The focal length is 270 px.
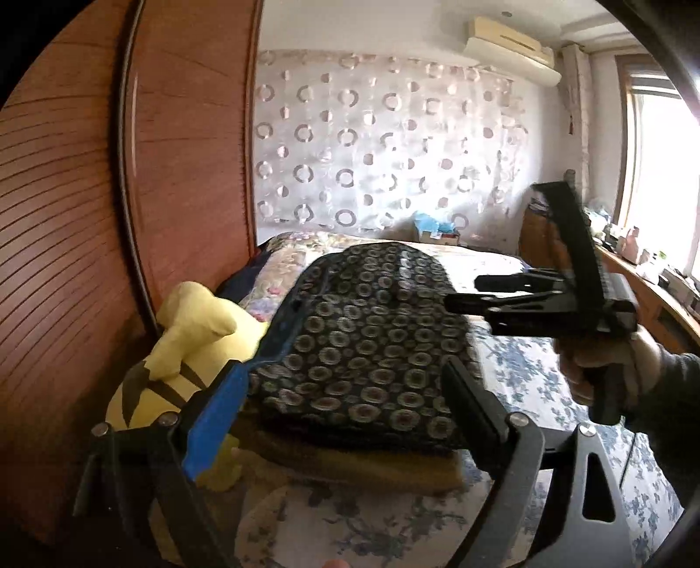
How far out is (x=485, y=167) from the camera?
1.712m

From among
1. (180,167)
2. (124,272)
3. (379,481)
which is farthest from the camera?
(180,167)

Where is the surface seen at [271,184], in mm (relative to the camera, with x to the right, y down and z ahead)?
(-542, -835, 1886)

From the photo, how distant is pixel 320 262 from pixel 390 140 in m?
1.771

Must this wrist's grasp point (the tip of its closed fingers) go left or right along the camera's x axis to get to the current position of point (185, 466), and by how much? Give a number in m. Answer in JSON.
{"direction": "left", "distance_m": 0.043}

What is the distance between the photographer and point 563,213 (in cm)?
13.5

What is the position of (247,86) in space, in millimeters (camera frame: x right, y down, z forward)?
(-387, -841, 804)

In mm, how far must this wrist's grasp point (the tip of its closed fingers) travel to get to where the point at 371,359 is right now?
66

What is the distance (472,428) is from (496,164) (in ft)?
7.361

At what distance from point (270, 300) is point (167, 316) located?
37.5 cm

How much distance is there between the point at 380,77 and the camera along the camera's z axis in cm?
145.4

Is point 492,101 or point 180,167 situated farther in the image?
point 492,101

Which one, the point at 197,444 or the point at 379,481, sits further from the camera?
the point at 379,481

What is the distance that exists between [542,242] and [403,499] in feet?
7.228

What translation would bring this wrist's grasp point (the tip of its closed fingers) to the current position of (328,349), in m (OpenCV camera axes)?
(-0.011, 0.007, 0.068)

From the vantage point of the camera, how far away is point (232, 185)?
0.906 metres

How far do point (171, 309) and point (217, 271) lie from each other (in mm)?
514

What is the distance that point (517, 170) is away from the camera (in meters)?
1.689

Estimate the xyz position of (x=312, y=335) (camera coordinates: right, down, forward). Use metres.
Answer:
(-0.024, 0.032, 0.208)

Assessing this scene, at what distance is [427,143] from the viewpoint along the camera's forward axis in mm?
1689

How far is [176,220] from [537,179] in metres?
2.501

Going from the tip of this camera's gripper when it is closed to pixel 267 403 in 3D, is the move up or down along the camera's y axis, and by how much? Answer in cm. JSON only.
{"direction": "down", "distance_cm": 2.7}

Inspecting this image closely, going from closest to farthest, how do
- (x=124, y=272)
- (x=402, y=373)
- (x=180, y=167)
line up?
(x=402, y=373) < (x=124, y=272) < (x=180, y=167)

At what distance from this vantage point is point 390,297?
280 mm

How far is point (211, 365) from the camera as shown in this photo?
1.265 ft

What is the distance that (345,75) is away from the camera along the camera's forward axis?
146.0 centimetres

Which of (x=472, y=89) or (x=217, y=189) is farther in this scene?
(x=472, y=89)
